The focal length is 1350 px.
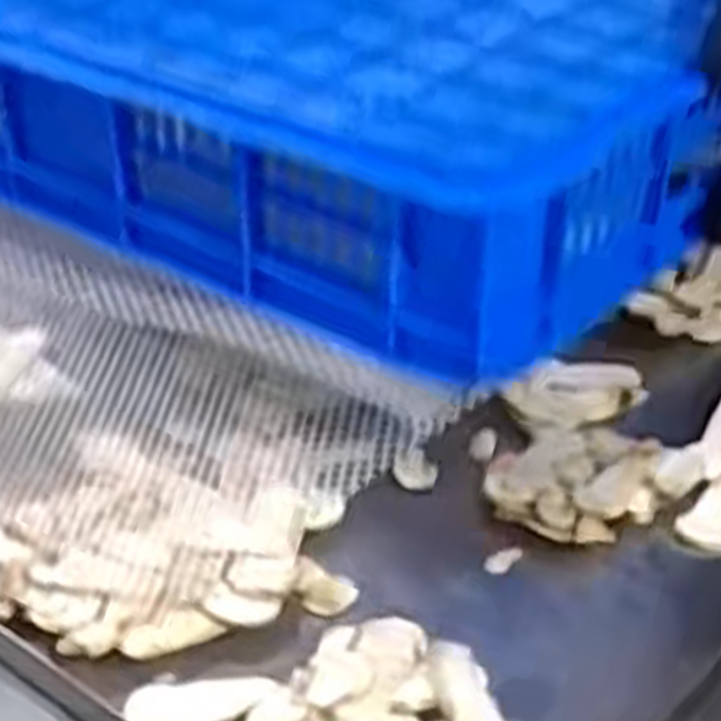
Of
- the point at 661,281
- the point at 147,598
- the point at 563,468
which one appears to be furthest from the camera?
the point at 661,281

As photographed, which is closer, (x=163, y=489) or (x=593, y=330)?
(x=163, y=489)

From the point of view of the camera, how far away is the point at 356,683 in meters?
0.590

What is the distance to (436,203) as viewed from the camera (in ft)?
1.999

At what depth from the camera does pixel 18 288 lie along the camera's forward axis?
784 mm

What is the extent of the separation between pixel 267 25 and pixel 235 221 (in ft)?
0.402

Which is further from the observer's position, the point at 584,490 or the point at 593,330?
the point at 593,330

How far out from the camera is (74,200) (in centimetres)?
75.8

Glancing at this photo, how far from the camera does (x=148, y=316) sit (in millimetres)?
728

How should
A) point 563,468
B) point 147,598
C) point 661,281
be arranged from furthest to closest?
point 661,281, point 563,468, point 147,598

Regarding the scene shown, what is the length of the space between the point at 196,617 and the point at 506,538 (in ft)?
0.534

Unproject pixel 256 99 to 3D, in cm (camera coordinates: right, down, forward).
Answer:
(-5.0, -12.2, 66.0)

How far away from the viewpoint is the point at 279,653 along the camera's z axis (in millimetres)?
621

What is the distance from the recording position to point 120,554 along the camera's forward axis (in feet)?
2.126

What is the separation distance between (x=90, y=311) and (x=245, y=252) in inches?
4.64

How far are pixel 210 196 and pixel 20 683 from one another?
261mm

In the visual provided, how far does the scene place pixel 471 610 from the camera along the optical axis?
647 millimetres

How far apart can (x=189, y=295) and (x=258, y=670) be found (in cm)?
21.0

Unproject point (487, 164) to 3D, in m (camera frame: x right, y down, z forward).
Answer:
(0.057, -0.087, 0.640)

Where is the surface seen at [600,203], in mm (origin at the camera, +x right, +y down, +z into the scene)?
(122, -79, 726)

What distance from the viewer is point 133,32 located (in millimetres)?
768

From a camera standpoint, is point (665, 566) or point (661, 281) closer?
point (665, 566)

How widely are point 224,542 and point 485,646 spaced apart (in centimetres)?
13.4
